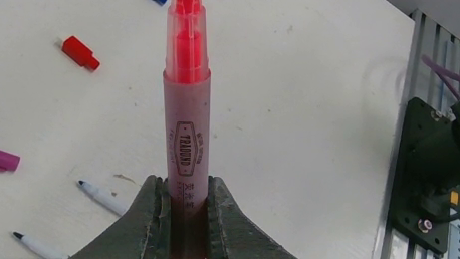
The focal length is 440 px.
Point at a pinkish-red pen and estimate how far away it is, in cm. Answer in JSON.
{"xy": [186, 69], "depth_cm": 9.5}
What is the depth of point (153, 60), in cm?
41.2
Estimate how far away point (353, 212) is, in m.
0.42
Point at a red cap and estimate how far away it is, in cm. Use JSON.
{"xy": [76, 50], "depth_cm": 37.2}
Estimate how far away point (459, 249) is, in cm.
46.2
